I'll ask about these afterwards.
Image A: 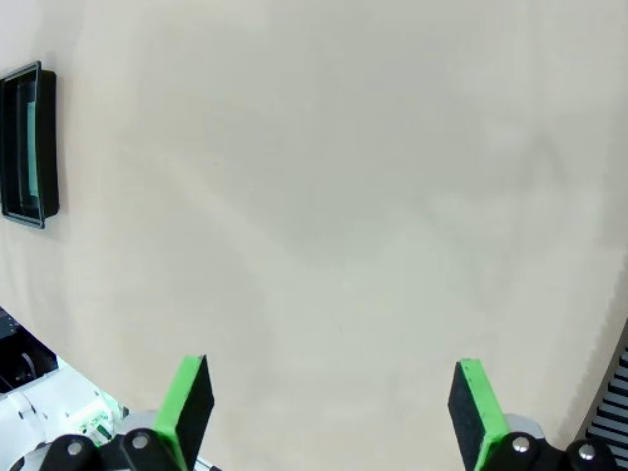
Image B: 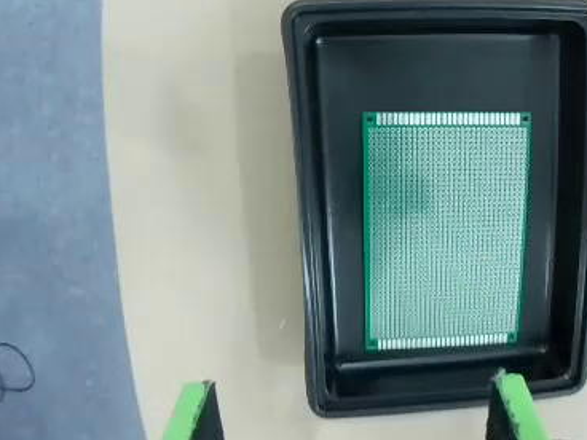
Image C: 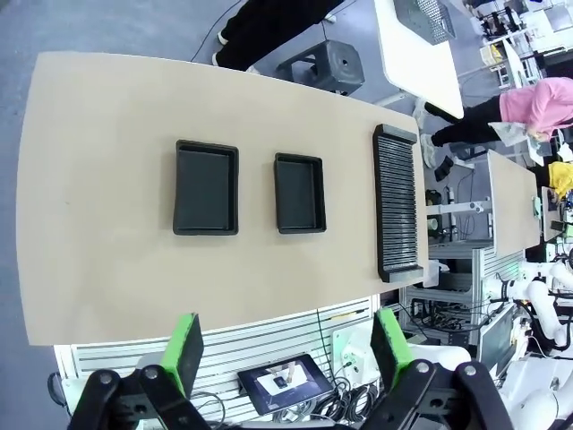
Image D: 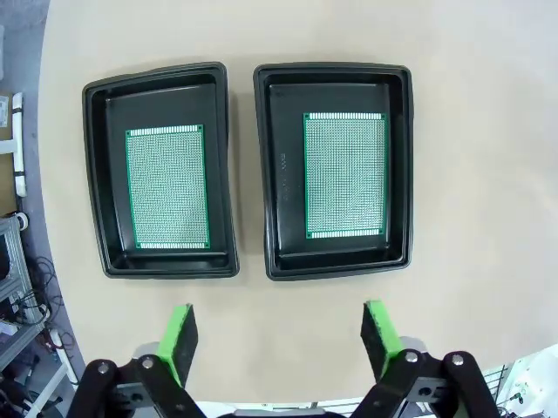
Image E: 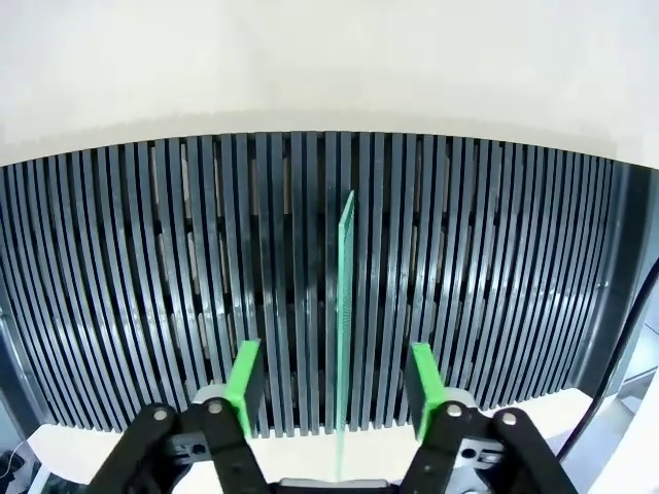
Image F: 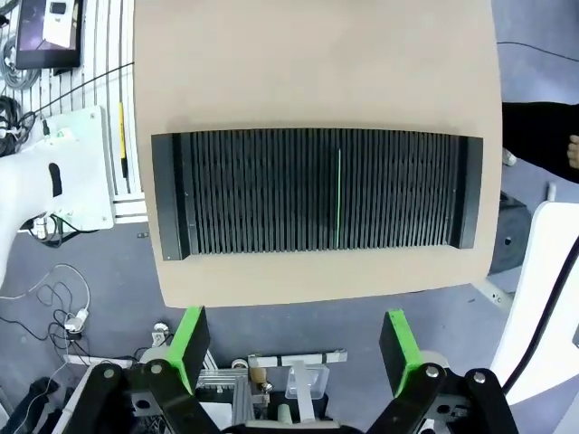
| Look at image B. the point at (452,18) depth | 21.9 cm. |
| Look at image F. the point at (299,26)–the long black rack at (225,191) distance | 26.3 cm. |
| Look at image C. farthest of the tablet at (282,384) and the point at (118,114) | The tablet at (282,384). |
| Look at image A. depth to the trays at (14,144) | 49.3 cm. |
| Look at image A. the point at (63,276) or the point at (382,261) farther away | The point at (63,276). |
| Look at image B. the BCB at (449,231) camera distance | 26.8 cm. |
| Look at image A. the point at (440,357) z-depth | 26.1 cm. |
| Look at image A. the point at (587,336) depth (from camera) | 21.1 cm. |
